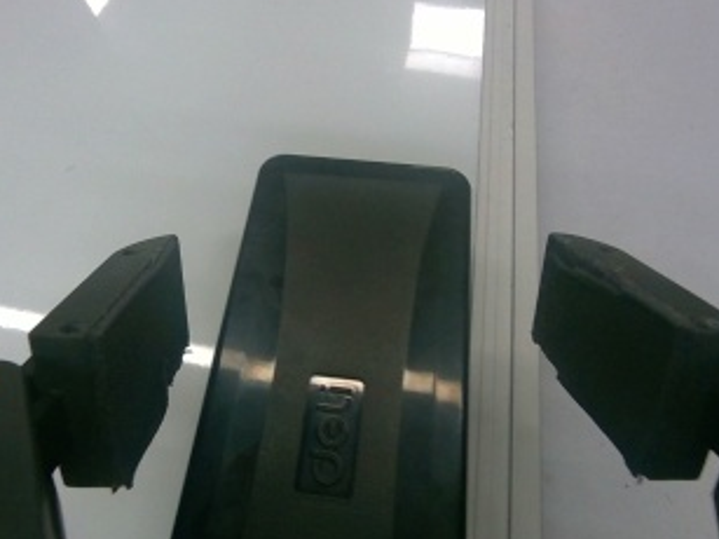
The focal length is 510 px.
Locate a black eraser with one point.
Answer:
(345, 352)

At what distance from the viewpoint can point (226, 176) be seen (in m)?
0.162

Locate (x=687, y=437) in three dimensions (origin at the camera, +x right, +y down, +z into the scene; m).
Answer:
(0.045, 0.023, 0.073)

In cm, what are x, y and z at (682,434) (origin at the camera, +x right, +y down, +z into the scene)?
(4.5, 2.3, 7.3)

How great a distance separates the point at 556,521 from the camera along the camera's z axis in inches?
5.02

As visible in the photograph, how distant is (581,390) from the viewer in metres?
0.088

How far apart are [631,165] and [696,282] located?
0.147ft

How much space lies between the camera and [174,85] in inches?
6.95

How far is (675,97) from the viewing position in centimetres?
19.4

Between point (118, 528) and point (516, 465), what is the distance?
0.097 metres

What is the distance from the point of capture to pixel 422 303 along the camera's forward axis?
11.0 centimetres

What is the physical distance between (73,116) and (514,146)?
14.8 cm

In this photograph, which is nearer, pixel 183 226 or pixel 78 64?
pixel 183 226

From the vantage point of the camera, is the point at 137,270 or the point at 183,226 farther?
the point at 183,226

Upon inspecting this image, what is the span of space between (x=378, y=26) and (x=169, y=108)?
8.3 cm

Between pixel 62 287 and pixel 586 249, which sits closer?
pixel 586 249

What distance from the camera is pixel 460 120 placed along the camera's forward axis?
6.83 inches

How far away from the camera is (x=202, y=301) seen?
0.474 feet
